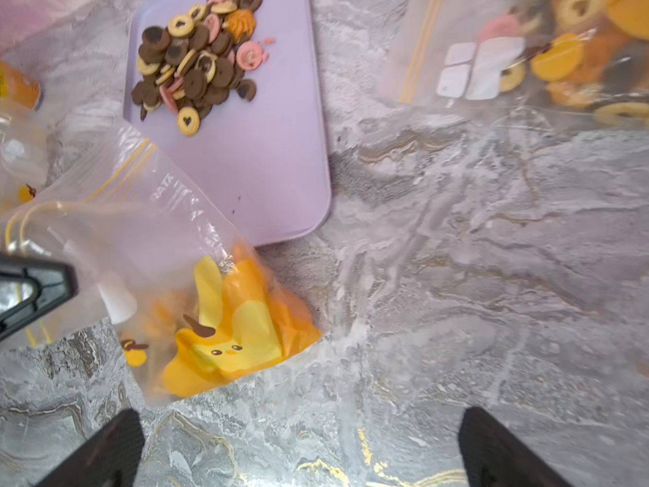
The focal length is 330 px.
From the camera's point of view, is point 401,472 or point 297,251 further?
point 297,251

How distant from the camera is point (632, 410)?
21.3 centimetres

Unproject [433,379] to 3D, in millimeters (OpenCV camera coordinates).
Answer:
(78, 92, 248)

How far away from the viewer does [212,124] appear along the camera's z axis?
367 mm

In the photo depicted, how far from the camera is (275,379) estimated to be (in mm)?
283

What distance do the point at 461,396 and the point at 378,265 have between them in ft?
0.344

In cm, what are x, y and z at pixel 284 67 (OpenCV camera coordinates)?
(-4.4, -17.8, 35.1)

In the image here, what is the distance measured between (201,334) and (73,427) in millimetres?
275

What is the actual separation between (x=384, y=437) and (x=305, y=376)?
0.238 feet

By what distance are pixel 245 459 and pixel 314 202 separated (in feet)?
0.712

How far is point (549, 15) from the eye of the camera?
25.9cm

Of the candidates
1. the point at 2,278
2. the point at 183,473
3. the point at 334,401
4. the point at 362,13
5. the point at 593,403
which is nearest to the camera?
the point at 2,278

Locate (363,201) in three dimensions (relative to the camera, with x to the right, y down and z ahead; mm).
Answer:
(33, -35, 294)

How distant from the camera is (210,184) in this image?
348mm

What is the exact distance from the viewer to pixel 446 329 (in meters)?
0.252

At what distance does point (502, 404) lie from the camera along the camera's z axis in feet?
0.763

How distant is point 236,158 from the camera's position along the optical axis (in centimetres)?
34.5

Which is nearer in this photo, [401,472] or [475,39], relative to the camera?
[401,472]

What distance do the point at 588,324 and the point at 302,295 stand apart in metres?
0.200

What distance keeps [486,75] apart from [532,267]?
13.4 cm

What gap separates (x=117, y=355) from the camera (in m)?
0.343

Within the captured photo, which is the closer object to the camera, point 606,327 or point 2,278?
point 2,278

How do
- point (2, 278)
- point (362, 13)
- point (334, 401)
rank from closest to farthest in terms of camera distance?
point (2, 278) < point (334, 401) < point (362, 13)
